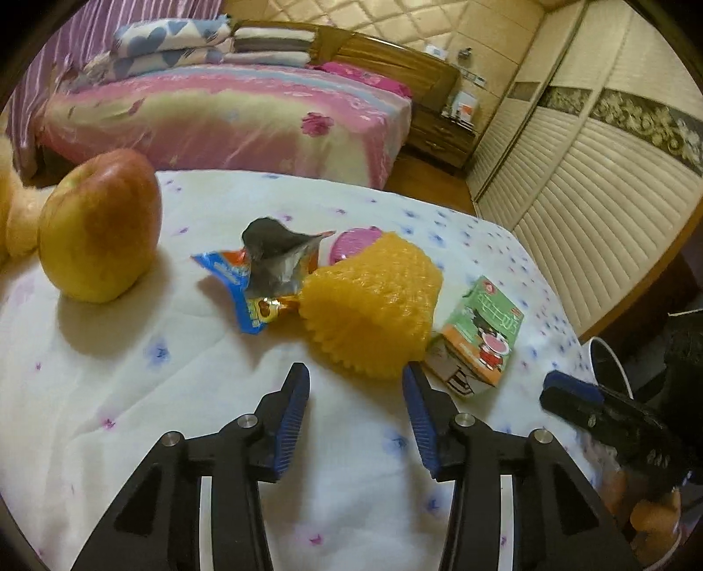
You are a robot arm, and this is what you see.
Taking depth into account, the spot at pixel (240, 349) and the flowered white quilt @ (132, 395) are 7cm apart.
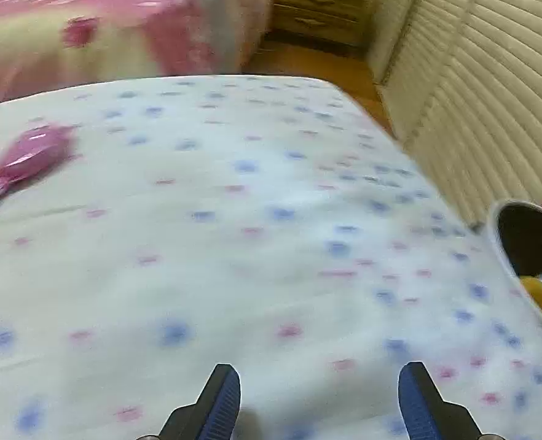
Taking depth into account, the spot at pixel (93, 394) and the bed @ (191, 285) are 7cm apart.
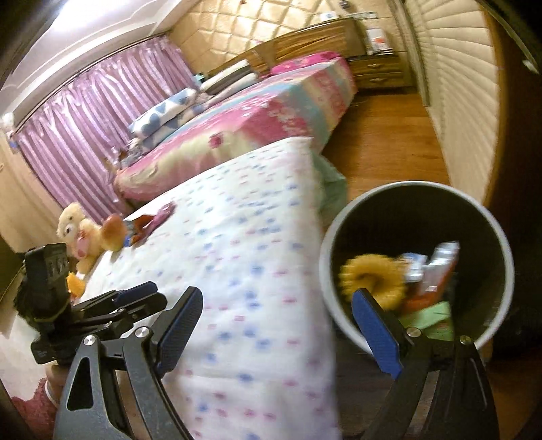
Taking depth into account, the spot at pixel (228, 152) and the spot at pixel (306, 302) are 62cm apart.
